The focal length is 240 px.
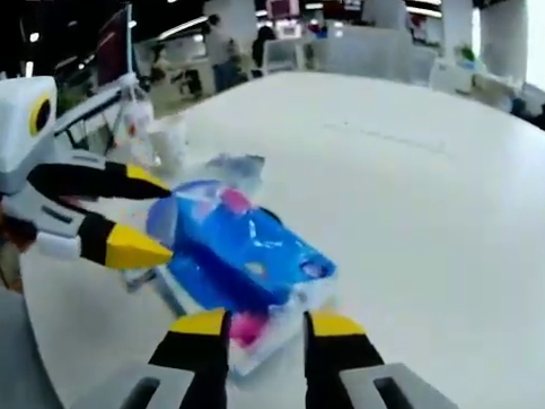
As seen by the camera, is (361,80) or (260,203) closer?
(260,203)

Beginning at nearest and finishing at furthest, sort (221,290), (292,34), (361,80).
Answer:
1. (221,290)
2. (361,80)
3. (292,34)

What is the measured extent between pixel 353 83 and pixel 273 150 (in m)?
0.567

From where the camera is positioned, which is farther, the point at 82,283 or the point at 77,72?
the point at 77,72

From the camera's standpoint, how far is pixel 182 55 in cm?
404.9

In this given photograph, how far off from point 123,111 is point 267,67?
9.025 ft

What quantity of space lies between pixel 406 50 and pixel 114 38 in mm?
1215

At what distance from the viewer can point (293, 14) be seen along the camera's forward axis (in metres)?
2.478

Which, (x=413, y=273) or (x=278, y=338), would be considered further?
(x=413, y=273)

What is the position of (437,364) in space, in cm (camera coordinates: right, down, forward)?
(12.4, 11.7, 11.5)

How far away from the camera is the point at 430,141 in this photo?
1.181ft

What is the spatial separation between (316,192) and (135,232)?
20.5 centimetres

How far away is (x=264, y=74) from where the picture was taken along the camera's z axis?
2.669 meters

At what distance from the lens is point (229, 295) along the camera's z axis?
15.5cm

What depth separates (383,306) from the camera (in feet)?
0.538

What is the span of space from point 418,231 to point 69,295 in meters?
0.399

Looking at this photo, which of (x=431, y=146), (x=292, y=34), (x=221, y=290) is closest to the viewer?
(x=221, y=290)

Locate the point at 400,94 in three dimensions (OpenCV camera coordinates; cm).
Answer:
(39.9, -34.0, 61.1)

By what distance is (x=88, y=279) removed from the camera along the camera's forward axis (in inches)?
8.19

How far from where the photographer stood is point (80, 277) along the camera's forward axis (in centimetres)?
21.1

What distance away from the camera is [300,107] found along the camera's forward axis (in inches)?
21.23

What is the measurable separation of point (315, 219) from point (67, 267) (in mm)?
327

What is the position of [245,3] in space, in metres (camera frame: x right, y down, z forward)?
(-0.526, -4.323, 3.786)
